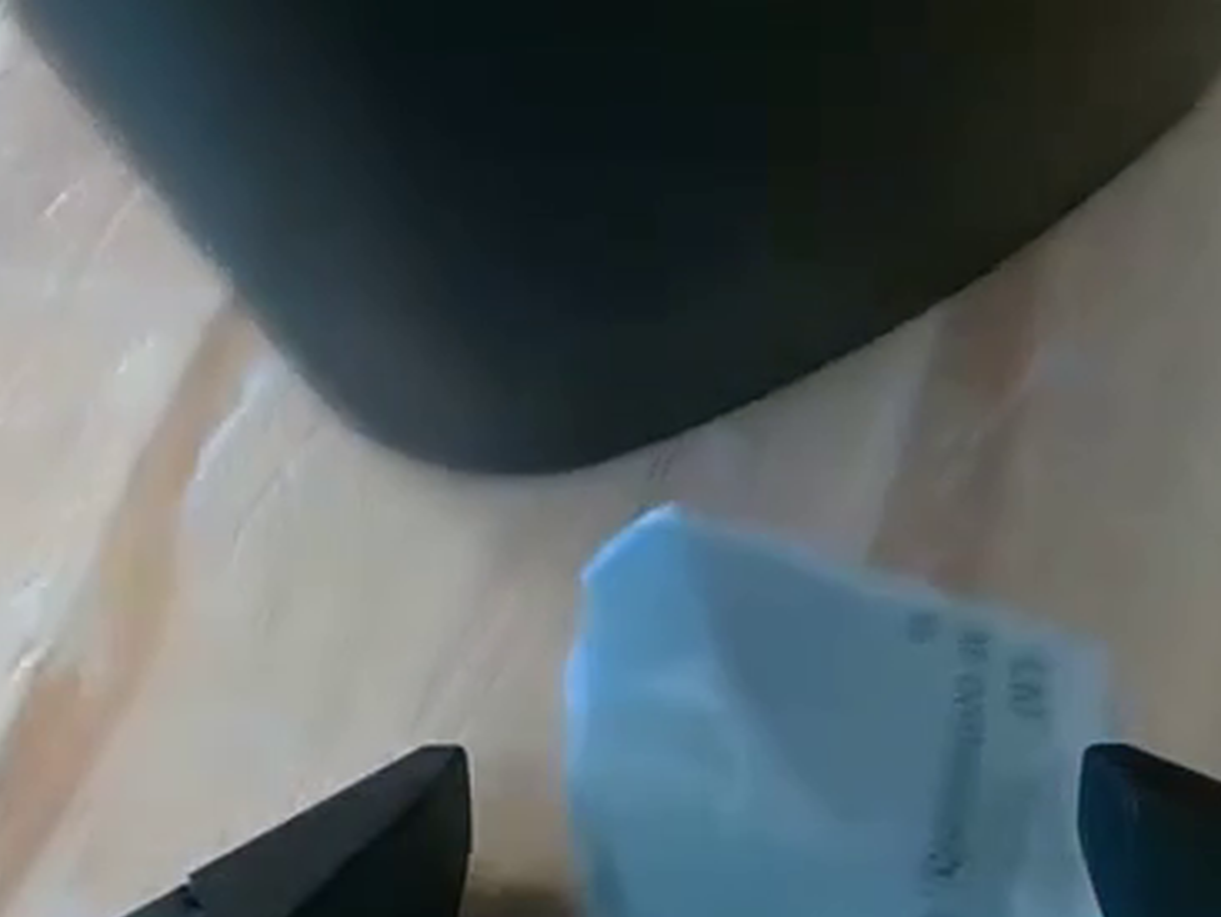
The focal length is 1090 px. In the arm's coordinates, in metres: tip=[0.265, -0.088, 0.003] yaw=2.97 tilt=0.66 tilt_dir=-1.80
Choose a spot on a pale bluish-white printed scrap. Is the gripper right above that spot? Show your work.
Pale bluish-white printed scrap: pixel (845, 881)
Going straight down, the gripper lands at: (764, 802)
Offset right in the image ≈ 0.008 m
Offset up in the image ≈ -0.008 m
Image right, in the arm's axes = (cos(yaw), sin(yaw)) = (cos(2.97), sin(2.97)) = (-0.985, 0.171)
Image up, in the arm's axes = (-sin(yaw), cos(yaw)) = (-0.171, -0.985)
Move = offset right * image right + offset up * image up = 0.008 * (-0.985, 0.171) + (-0.008) * (-0.171, -0.985) = (-0.007, 0.009) m
New position = tip + move = (0.265, -0.088) + (-0.007, 0.009) = (0.258, -0.079) m
Length of the move = sqrt((-0.007)^2 + 0.009^2) = 0.011 m
Lined up (within 0.02 m)? 0.011 < 0.02, so yes
